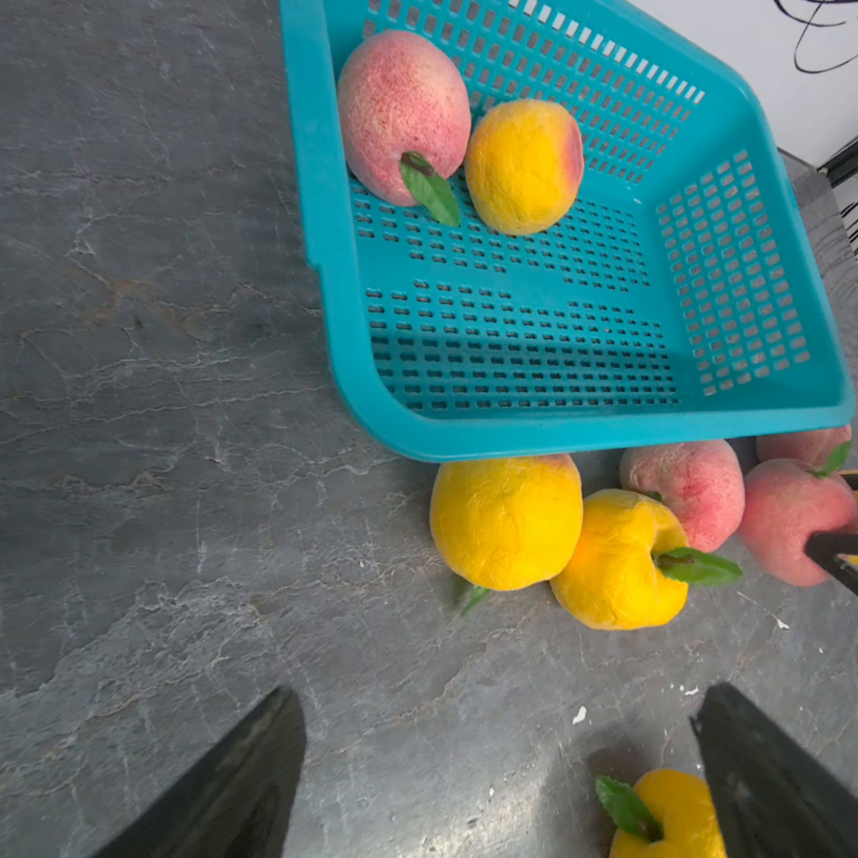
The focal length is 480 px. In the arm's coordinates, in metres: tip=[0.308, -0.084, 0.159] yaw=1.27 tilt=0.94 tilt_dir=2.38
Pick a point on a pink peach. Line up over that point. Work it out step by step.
Pink peach: at (402, 91)
Going straight down, the gripper lands at: (325, 654)
Offset right in the image ~ -0.009 m, after correcting for the viewing angle (in raw pixels, the point is right of the landing spot)
Offset up in the image ~ 0.240 m
Image right, in the arm's axes = (cos(yaw), sin(yaw)) = (cos(1.27), sin(1.27)) = (0.296, 0.955)
Image up, in the arm's axes = (-sin(yaw), cos(yaw)) = (-0.955, 0.296)
Move = offset right * image right + offset up * image up = -0.009 * (0.296, 0.955) + 0.240 * (-0.955, 0.296) = (-0.232, 0.062) m
New position = tip + move = (0.308, -0.084) + (-0.232, 0.062) = (0.076, -0.022) m
Length of the move = sqrt((-0.232)**2 + 0.062**2) = 0.240 m
Lined up already (within 0.02 m)? 0.240 >= 0.02, so no
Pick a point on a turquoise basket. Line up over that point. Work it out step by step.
Turquoise basket: at (635, 326)
Going straight down, the gripper lands at: (325, 654)
Offset right in the image ~ 0.217 m
Offset up in the image ~ 0.222 m
Image right, in the arm's axes = (cos(yaw), sin(yaw)) = (cos(1.27), sin(1.27)) = (0.296, 0.955)
Image up, in the arm's axes = (-sin(yaw), cos(yaw)) = (-0.955, 0.296)
Move = offset right * image right + offset up * image up = 0.217 * (0.296, 0.955) + 0.222 * (-0.955, 0.296) = (-0.148, 0.273) m
New position = tip + move = (0.308, -0.084) + (-0.148, 0.273) = (0.160, 0.189) m
Length of the move = sqrt((-0.148)**2 + 0.273**2) = 0.311 m
Lined up already (within 0.02 m)? 0.311 >= 0.02, so no
